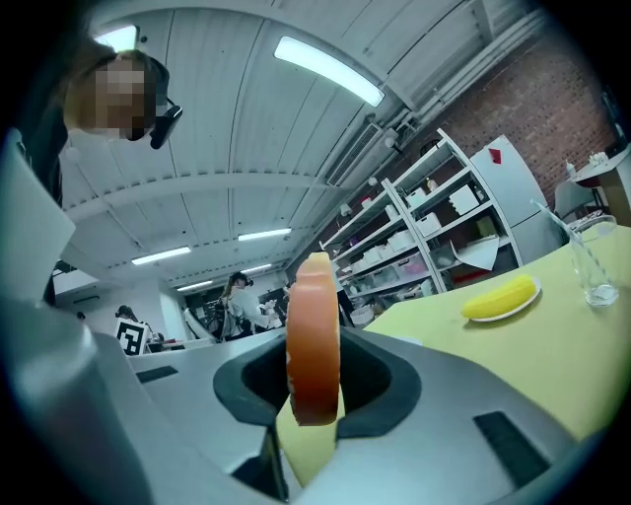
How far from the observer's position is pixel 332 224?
4028mm

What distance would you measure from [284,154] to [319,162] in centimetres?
67.6

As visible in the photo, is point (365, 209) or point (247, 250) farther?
point (247, 250)

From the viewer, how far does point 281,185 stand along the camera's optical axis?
7.407ft

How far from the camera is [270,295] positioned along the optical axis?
218.61 inches

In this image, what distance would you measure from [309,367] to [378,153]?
286.1 cm

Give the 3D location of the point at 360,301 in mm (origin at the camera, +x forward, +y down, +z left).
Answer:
(3022, 1006, -896)

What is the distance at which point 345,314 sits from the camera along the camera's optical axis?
2.576 metres

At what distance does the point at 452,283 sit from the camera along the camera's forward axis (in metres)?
1.702

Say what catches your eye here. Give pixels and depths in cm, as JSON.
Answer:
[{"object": "crust", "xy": [313, 335], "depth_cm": 7.6}]

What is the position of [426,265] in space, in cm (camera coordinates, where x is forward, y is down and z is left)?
(166.3, 15.0, -139.0)

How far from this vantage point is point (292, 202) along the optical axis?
3.178 metres

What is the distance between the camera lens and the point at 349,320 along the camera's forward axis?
2540mm

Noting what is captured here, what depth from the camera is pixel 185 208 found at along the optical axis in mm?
1937

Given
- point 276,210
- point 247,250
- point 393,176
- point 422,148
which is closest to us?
point 422,148

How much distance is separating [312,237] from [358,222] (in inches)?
90.81

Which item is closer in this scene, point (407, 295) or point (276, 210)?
point (407, 295)

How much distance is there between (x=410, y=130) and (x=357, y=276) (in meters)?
2.815
